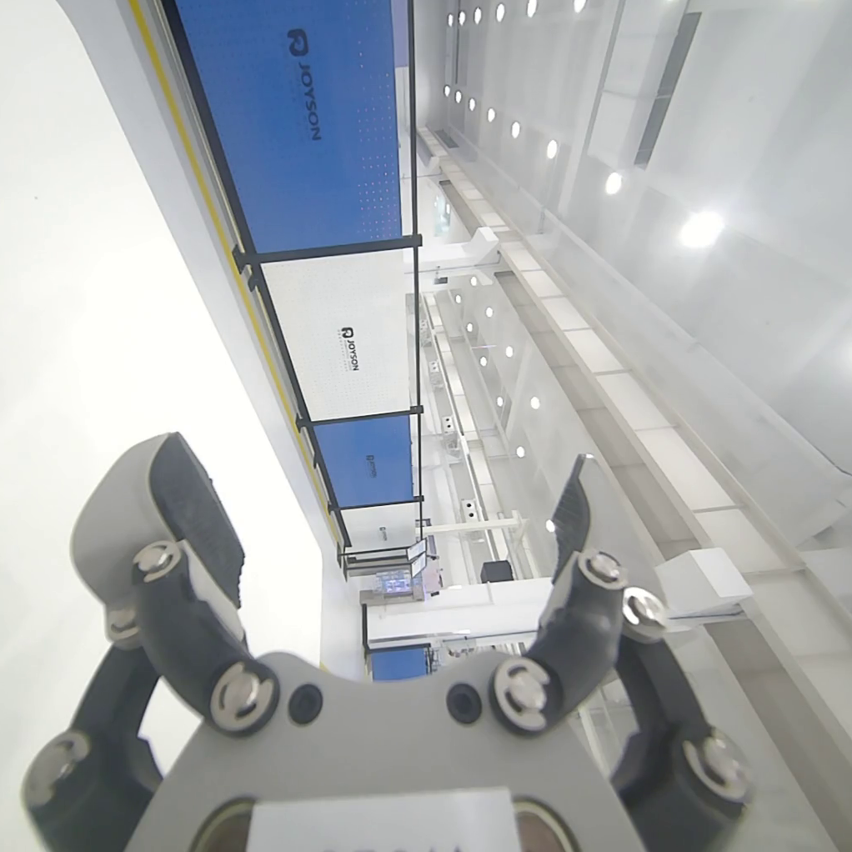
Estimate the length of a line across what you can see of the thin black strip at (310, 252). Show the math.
Real size ≈ 98.5 cm
Opposite edges: (245, 260), (422, 239)
Size in pixels = √((422 − 245)² + (260 − 239)²) = 178 px
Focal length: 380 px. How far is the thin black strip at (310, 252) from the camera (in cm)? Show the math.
Depth = focal length × real size / size in pixels = 380 × 98.5 / 178 = 210.3 cm
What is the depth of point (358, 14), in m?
1.491
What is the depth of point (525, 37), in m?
5.217
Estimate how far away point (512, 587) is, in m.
4.640
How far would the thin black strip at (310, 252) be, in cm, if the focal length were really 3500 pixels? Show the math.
Depth = focal length × real size / size in pixels = 3500 × 98.5 / 178 = 1936.8 cm
